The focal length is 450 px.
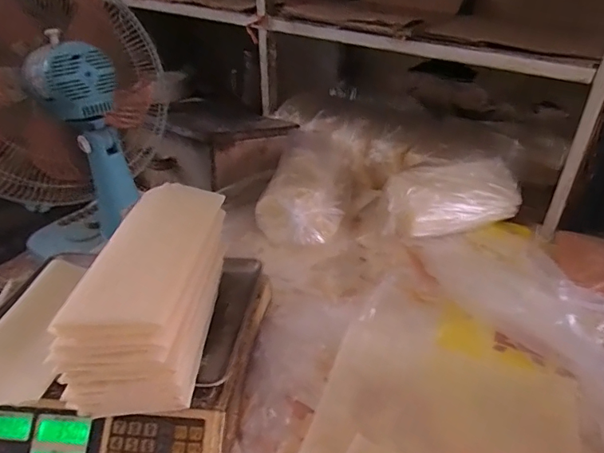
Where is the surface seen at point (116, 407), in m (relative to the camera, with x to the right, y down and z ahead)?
(-0.192, 0.188, 0.479)

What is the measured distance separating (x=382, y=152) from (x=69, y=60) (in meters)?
0.645

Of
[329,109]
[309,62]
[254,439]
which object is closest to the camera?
[254,439]

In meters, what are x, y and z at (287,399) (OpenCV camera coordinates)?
(-0.018, 0.226, 0.592)

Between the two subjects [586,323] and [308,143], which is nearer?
[586,323]

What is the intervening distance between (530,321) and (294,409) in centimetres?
37.7

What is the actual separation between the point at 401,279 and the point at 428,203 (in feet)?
0.547

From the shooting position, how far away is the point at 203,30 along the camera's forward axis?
4.937 feet

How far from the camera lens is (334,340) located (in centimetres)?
67.3

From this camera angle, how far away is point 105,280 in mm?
477

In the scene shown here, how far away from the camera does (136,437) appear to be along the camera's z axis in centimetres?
51.3

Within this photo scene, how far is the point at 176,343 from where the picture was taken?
1.518 ft

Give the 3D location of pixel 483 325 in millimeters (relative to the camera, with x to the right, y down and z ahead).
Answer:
(281, 153, 680)

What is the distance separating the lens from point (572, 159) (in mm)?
787

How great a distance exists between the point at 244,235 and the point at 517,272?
1.714 feet

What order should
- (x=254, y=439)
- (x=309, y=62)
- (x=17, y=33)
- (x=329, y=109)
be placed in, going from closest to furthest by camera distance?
(x=254, y=439) → (x=17, y=33) → (x=329, y=109) → (x=309, y=62)

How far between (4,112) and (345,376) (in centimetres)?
71.9

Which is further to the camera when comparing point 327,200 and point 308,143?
point 308,143

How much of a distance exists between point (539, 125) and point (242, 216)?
0.882 m

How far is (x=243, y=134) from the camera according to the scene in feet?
3.216

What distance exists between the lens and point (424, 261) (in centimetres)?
81.9

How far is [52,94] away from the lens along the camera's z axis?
0.710 metres

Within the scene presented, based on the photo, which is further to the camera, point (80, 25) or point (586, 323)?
point (80, 25)
